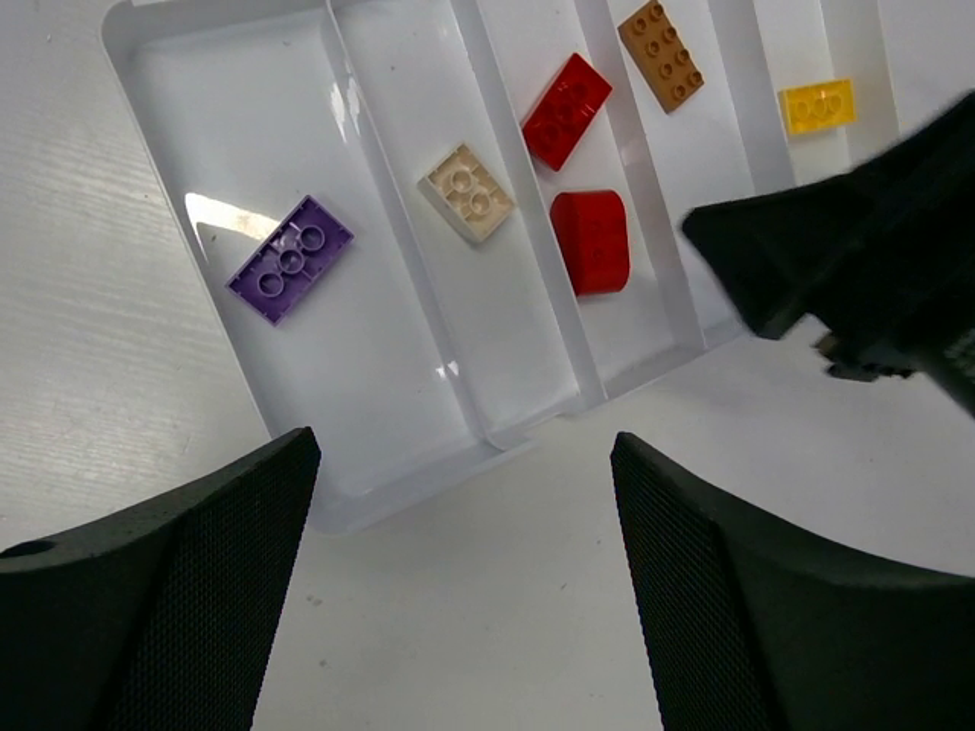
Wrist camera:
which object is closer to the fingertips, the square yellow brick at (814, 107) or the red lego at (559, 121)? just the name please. The red lego
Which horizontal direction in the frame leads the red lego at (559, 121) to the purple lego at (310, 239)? Left
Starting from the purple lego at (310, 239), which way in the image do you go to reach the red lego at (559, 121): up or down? Up
